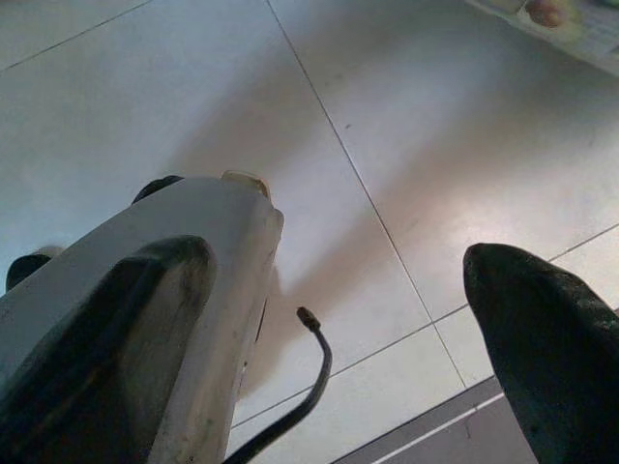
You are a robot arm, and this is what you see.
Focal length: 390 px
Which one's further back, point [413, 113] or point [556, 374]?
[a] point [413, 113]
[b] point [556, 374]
[a] point [413, 113]
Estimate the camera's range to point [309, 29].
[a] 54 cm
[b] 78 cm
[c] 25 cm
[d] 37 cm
[a] 54 cm
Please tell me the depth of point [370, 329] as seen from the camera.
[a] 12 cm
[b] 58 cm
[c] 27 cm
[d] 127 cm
[b] 58 cm
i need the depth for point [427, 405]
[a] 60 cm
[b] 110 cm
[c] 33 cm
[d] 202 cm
[a] 60 cm
